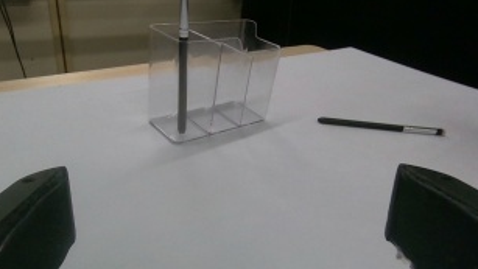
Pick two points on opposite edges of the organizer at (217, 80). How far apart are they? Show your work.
Physical span ≈ 13.2 cm
Edge pixels: (150, 81), (273, 81)
Span in the image = 273 − 150 = 123 px
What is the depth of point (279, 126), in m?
0.39
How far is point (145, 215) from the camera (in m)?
0.25
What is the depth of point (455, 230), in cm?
7.2
